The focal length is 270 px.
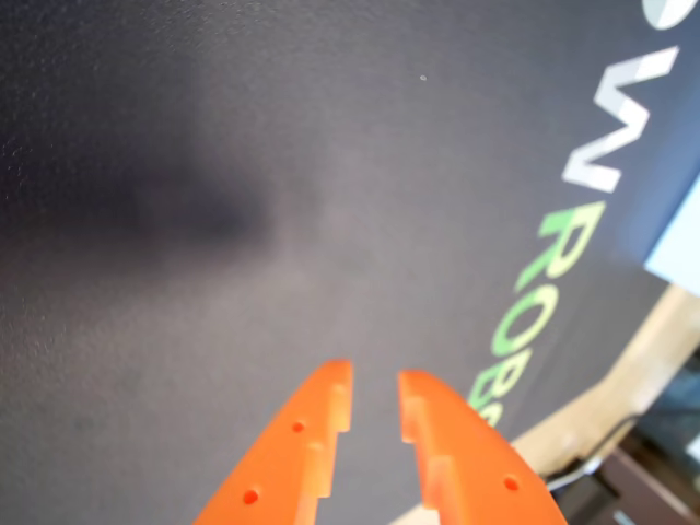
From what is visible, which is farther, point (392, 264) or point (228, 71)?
point (392, 264)

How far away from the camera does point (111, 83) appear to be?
8.7 centimetres

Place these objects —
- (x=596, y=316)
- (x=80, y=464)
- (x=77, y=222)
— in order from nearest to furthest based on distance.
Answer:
(x=77, y=222) < (x=80, y=464) < (x=596, y=316)

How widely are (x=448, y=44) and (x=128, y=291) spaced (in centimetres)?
18.9

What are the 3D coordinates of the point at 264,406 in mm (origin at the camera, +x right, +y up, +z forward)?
(-51, -95, 177)

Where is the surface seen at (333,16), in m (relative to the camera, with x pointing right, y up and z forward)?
(-0.004, 0.098, 0.106)

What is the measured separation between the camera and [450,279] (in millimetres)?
209

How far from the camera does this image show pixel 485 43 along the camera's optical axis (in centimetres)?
14.1

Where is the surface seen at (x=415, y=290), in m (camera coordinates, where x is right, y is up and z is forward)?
(0.053, -0.021, 0.195)

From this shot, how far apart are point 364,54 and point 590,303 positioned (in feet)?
1.404

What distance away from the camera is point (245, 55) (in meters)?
0.099

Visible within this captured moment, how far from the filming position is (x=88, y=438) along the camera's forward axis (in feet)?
0.436

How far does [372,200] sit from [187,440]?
17.8 cm

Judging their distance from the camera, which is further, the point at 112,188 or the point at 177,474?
the point at 177,474

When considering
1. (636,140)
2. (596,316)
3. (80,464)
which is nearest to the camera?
(80,464)

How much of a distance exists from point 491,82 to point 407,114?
6.0 cm

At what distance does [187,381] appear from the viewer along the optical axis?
144 millimetres

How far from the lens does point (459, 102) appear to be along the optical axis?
5.85 inches

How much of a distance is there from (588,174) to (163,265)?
1.078 feet

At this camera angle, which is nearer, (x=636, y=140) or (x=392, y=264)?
(x=392, y=264)

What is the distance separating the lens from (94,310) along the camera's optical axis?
0.111 metres

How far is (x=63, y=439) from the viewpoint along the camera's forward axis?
0.418ft

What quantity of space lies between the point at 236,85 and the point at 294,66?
2.5 centimetres
